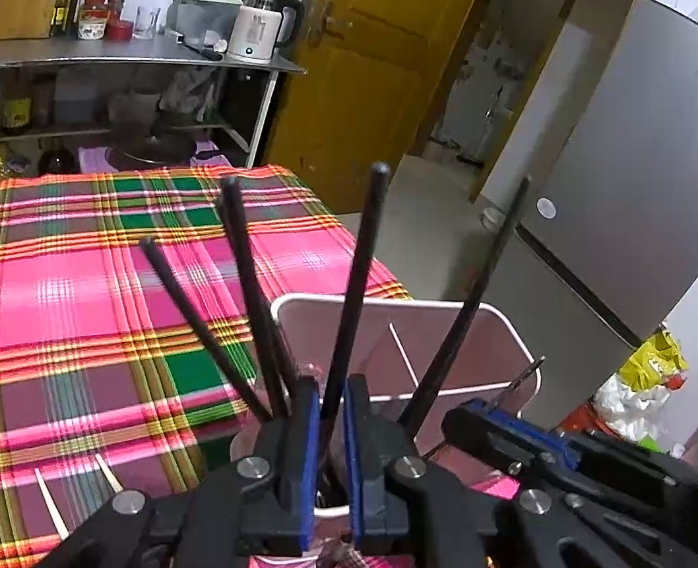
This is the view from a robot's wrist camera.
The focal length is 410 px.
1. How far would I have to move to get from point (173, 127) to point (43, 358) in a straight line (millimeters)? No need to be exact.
1285 millimetres.
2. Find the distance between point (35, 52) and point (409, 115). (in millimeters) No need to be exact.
1629 millimetres.
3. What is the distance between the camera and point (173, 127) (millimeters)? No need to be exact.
1287 millimetres.
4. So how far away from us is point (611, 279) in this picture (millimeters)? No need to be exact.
887 millimetres.
